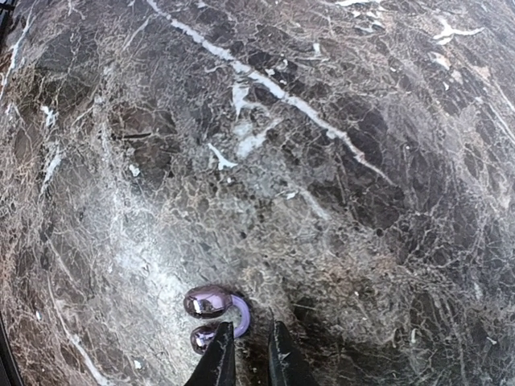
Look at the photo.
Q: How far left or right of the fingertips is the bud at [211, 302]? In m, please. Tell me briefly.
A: 0.016 meters to the left.
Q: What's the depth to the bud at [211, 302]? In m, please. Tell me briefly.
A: About 0.103 meters.
